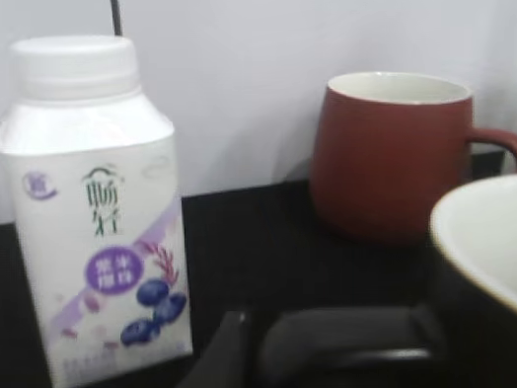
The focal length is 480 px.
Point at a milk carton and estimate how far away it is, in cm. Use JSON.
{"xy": [95, 211], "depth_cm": 15.8}
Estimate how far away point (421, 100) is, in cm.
29.9
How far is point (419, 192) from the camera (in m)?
0.254
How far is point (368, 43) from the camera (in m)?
0.340
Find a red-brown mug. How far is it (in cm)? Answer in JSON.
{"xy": [394, 154], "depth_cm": 24.9}
